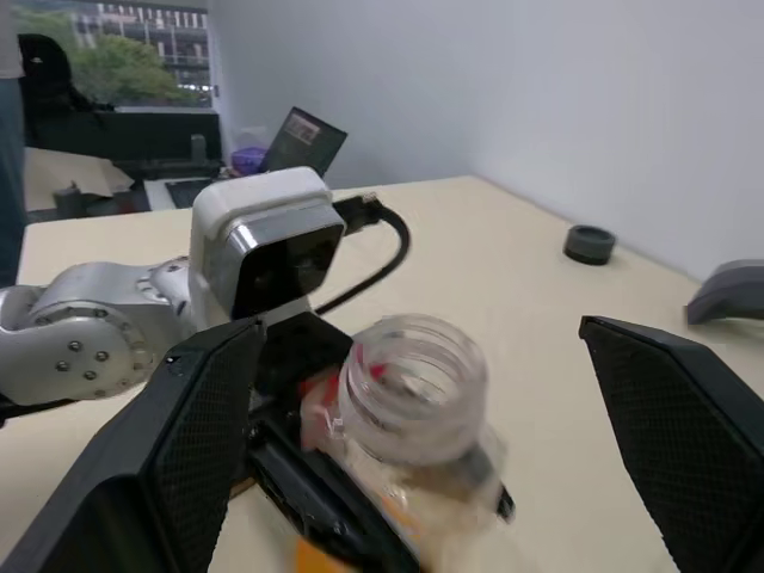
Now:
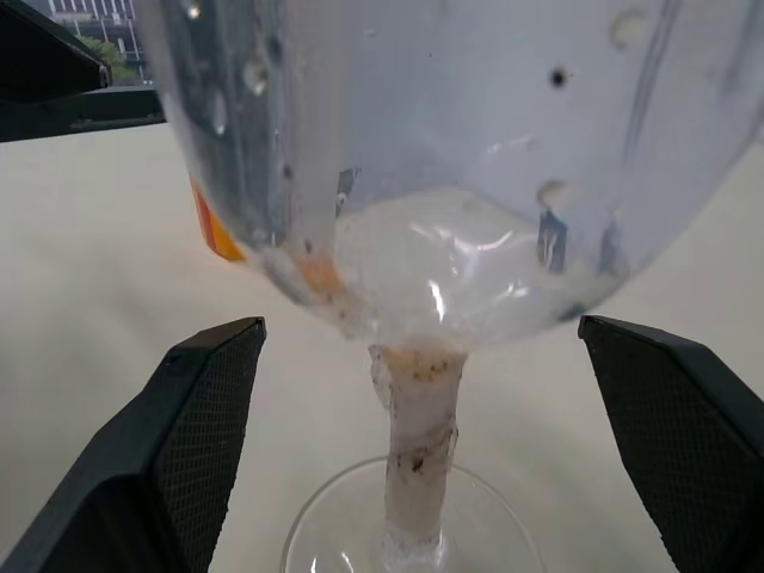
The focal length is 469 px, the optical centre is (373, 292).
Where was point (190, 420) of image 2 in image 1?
on the gripper
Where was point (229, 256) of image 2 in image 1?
hidden
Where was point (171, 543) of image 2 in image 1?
on the gripper
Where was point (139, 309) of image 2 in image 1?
hidden
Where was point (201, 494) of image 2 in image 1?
on the gripper
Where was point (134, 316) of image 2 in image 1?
hidden
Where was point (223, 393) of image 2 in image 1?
on the gripper
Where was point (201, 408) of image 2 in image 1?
on the gripper
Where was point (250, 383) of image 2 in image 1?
on the gripper
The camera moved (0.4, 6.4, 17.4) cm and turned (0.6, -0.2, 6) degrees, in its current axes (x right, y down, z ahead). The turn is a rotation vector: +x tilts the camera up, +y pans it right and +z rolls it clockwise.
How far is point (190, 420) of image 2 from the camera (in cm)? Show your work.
Same point in image 1: it moves with the camera, so can't triangulate
Depth by eye ≈ 6.5 cm
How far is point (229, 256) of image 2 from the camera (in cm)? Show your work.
Same point in image 1: hidden, so can't triangulate
Depth by eye ≈ 28.7 cm
